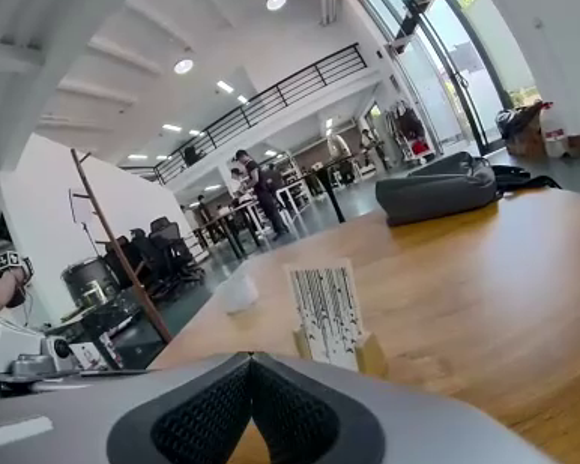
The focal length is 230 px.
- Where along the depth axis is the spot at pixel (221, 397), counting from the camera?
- ~7 centimeters
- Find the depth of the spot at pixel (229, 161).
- ~597 centimeters
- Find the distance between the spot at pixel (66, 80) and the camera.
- ~284 centimeters
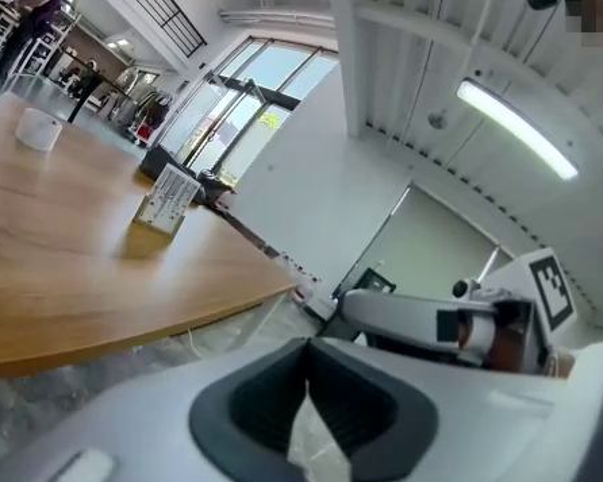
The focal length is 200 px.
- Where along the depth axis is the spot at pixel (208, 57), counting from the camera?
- ~414 centimeters
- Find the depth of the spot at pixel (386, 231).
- ~293 centimeters
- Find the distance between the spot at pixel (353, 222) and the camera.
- ~290 centimeters
